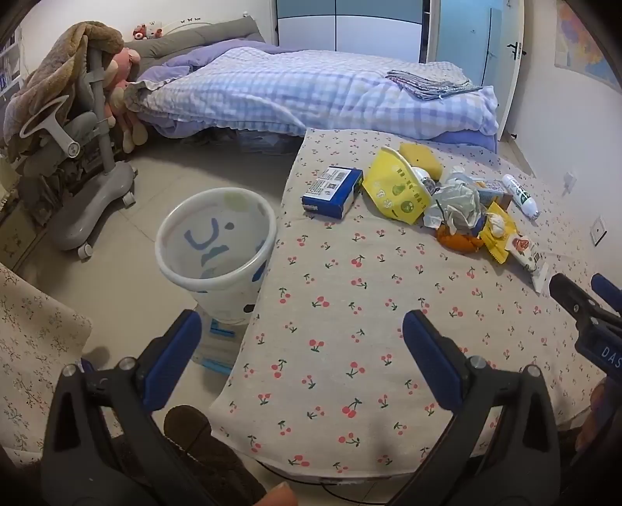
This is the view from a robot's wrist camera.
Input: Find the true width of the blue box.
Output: 64 mm
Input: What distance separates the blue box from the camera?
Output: 310 mm
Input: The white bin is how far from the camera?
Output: 454 mm
